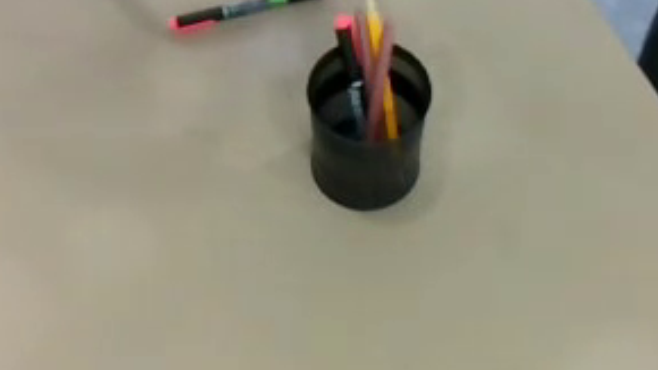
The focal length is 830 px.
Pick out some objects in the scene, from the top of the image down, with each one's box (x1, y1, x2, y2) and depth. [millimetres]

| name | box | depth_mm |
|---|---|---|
| red pencil | [368, 23, 395, 141] | 552 |
| black pen holder | [306, 48, 431, 211] | 562 |

